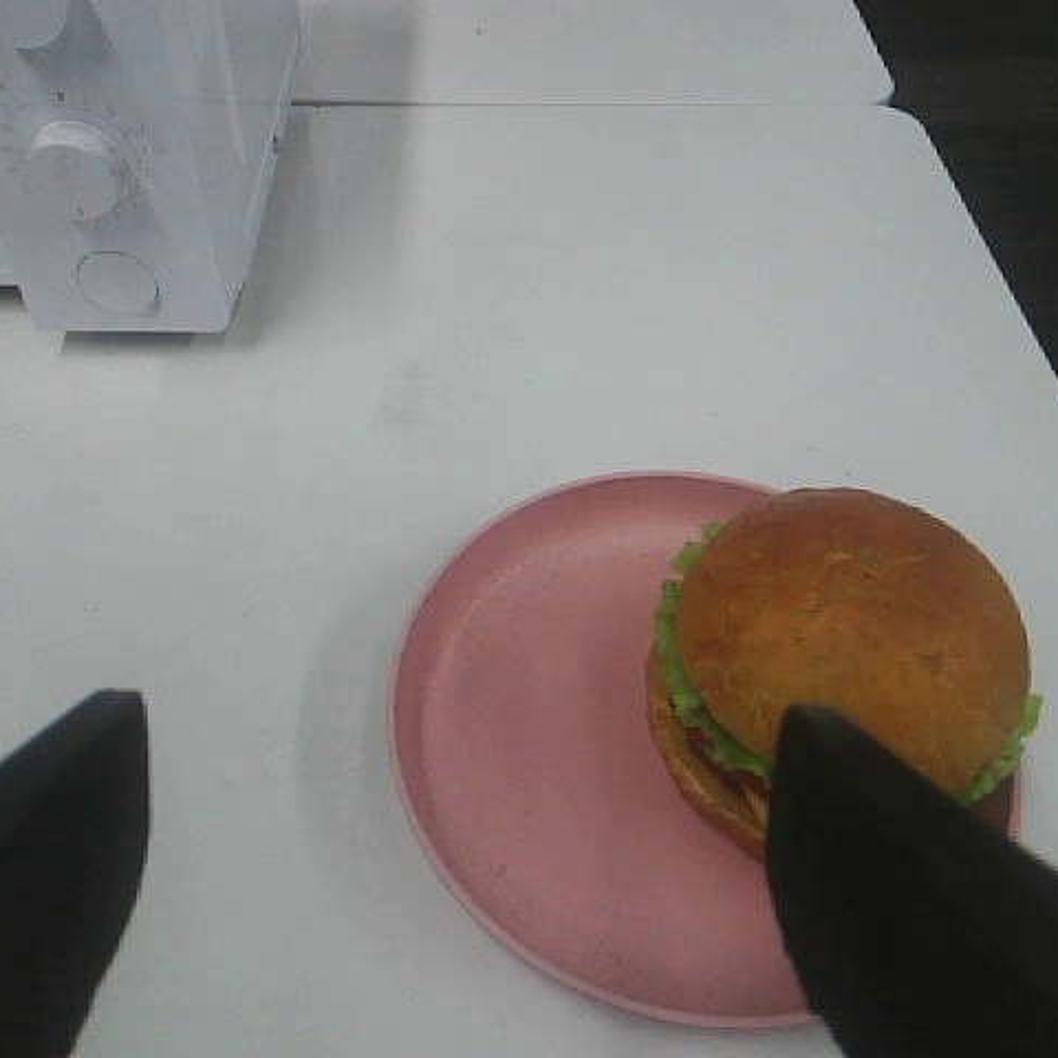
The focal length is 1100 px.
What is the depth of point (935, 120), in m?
1.883
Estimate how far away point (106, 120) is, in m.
0.446
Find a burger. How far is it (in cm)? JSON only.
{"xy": [843, 657], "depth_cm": 30.5}
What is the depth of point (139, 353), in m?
0.540
